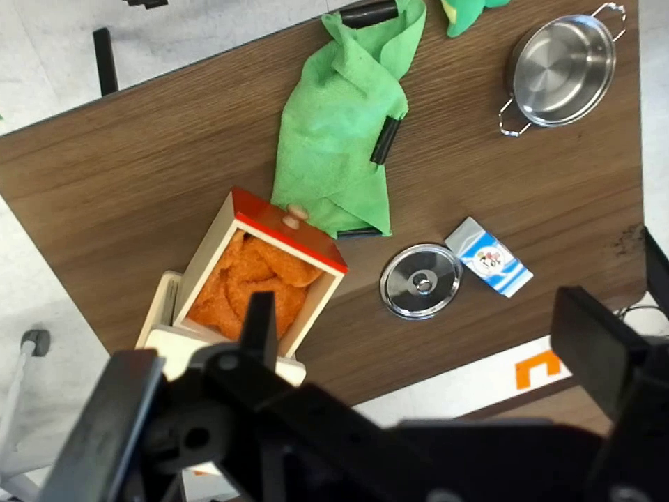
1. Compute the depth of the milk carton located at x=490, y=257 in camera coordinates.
586 millimeters
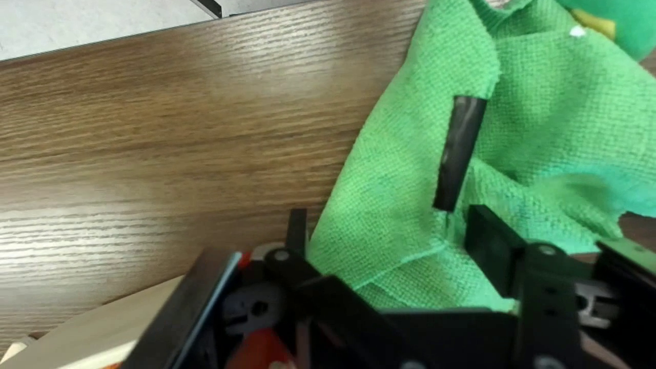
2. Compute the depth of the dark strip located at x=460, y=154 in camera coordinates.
171 millimeters
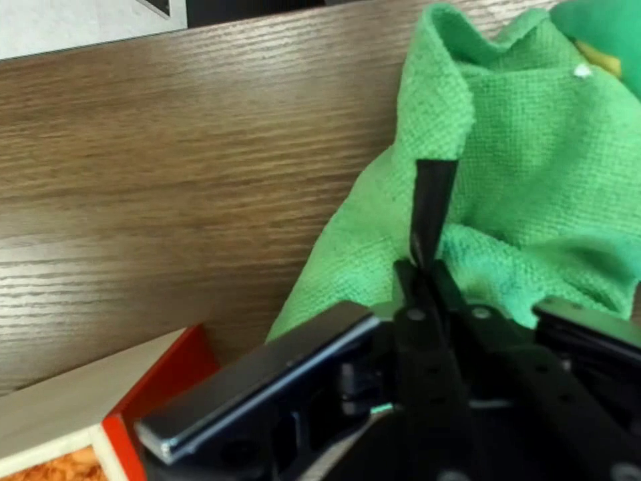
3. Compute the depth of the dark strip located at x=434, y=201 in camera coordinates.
149 millimeters
